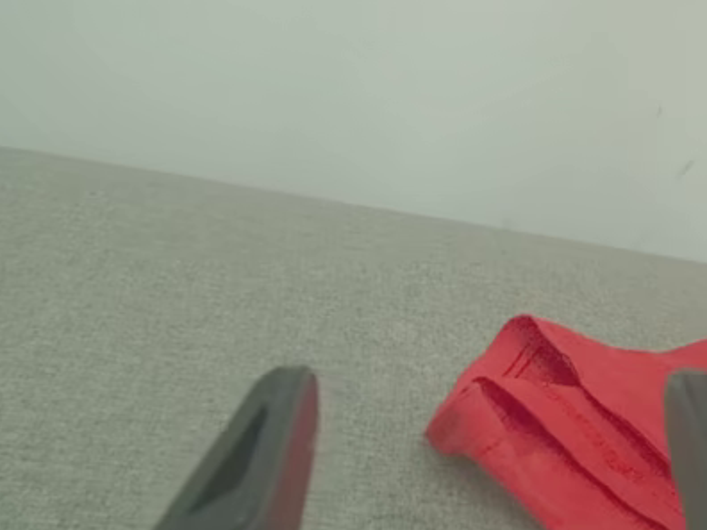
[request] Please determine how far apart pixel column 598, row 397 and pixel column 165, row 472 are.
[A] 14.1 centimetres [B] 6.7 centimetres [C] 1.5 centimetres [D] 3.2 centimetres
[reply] A
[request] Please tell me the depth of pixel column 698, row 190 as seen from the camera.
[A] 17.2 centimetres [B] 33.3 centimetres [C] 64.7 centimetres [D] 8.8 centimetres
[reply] C
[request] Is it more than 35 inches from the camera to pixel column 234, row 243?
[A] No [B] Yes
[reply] A
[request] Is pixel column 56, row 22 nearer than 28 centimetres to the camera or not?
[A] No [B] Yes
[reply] A
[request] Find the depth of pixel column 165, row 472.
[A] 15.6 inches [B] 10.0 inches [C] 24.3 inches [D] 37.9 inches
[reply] B
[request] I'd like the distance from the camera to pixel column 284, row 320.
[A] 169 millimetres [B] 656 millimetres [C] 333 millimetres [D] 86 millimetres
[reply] C
